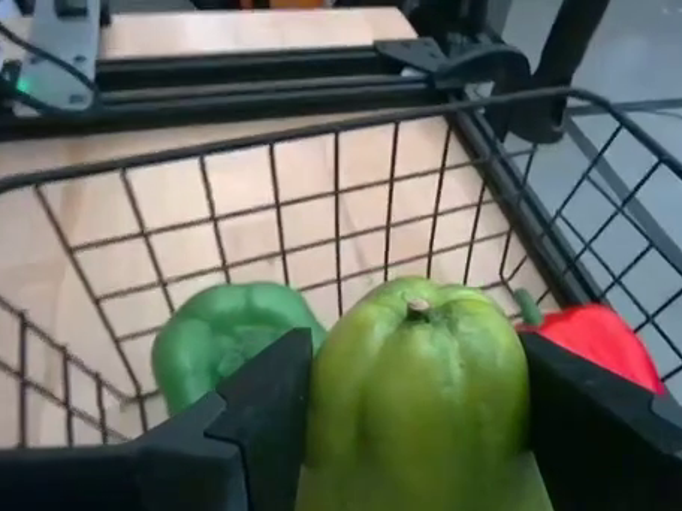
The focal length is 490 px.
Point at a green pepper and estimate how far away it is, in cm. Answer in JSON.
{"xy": [229, 321], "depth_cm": 19.2}
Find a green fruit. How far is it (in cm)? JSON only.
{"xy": [422, 471], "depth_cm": 8.1}
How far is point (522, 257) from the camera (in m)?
0.329
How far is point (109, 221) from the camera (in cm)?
31.3
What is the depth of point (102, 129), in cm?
36.0
